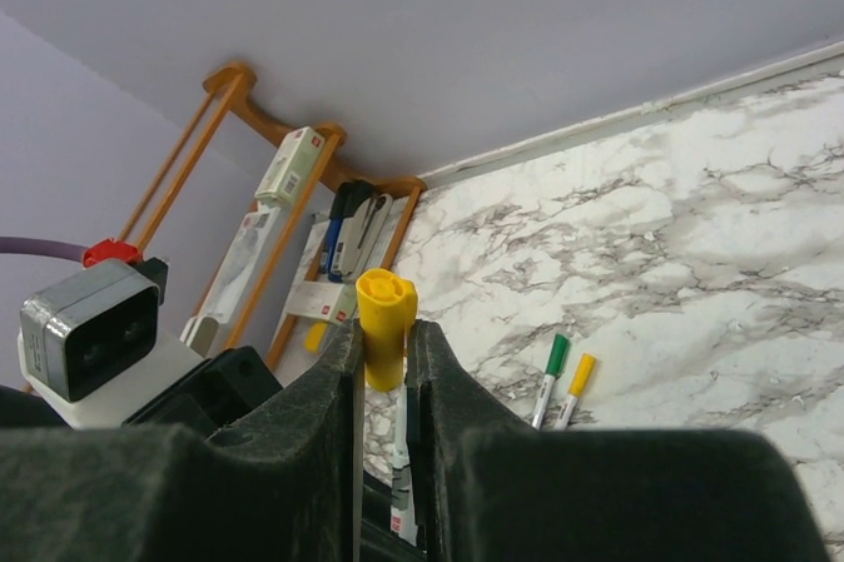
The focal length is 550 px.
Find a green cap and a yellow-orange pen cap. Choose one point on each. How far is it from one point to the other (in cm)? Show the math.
Green cap: at (555, 367), depth ≈ 51.5 cm
Yellow-orange pen cap: at (587, 361), depth ≈ 49.4 cm
Offset in the image plane ≈ 2.6 cm
Depth offset = 51.5 - 49.4 = 2.1 cm
Total distance = √(offset in the image plane² + depth offset²) = √(2.6² + 2.1²) = 3.3 cm
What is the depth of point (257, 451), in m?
0.068
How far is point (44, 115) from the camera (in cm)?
71.5
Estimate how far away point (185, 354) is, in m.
0.239
